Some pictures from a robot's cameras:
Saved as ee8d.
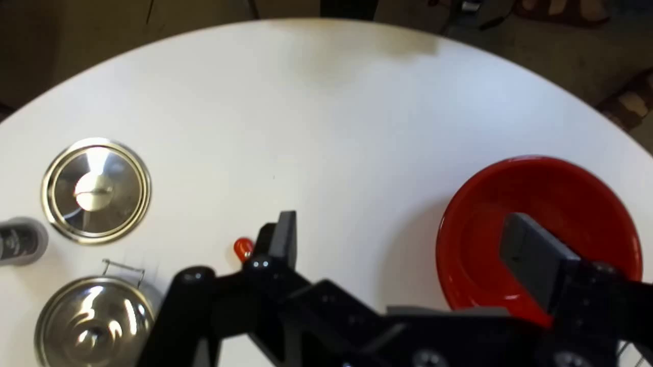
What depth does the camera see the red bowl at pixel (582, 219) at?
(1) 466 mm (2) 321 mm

2

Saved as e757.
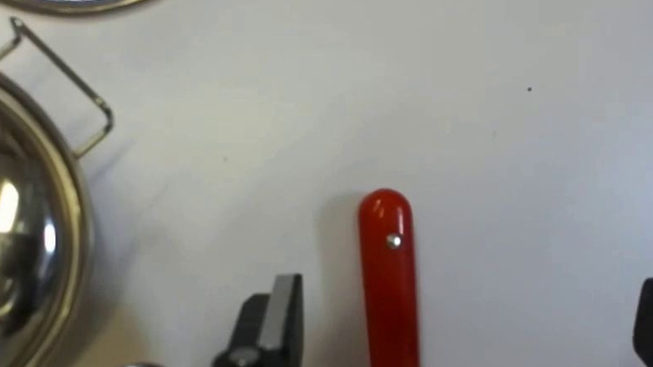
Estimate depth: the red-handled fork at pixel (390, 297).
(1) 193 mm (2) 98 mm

1

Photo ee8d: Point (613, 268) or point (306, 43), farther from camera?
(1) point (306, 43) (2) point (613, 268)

1

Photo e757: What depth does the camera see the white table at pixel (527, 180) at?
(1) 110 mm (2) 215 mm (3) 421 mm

2

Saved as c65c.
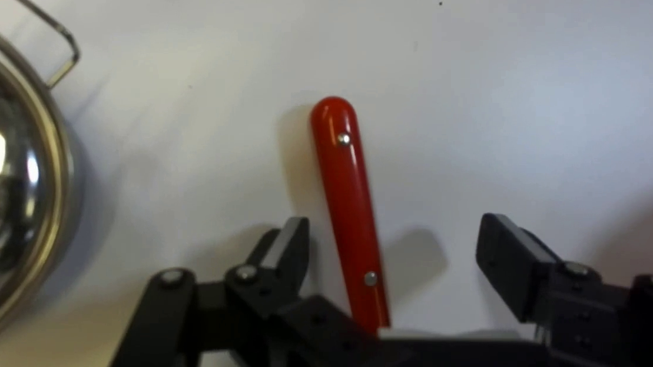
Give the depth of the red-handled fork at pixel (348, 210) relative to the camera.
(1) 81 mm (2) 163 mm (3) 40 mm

2

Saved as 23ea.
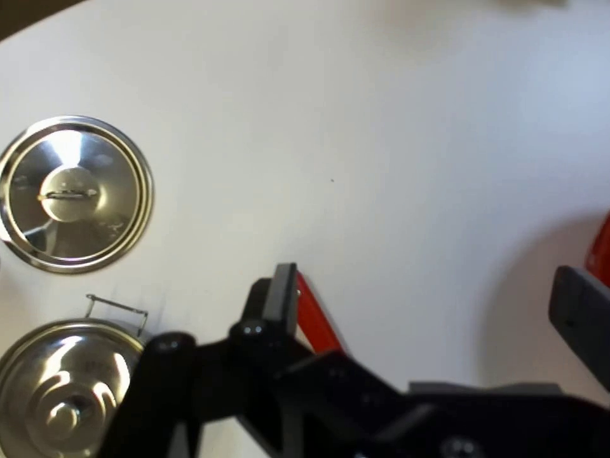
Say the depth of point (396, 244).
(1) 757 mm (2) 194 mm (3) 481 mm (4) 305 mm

4

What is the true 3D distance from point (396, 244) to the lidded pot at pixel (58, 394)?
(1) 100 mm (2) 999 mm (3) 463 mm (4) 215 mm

4

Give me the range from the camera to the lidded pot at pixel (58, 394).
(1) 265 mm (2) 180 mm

1

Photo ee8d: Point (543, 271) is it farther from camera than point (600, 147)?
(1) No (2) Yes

1

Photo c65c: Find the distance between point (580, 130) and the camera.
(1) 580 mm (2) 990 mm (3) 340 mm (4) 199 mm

4

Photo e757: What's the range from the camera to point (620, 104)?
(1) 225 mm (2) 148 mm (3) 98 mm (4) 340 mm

1

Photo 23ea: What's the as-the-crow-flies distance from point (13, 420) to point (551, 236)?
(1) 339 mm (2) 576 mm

1

